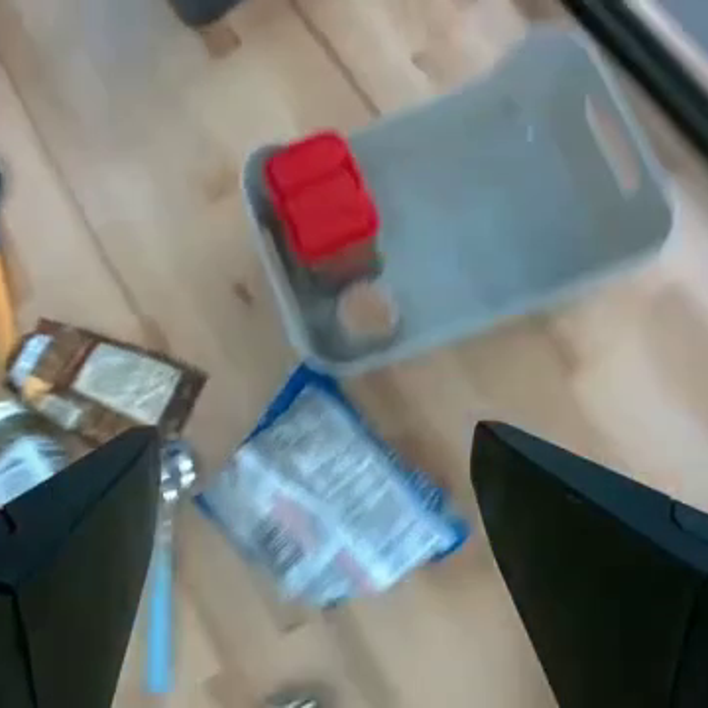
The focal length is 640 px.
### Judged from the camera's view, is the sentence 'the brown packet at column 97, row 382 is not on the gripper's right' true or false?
true

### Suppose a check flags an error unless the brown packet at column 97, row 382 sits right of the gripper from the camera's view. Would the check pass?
no

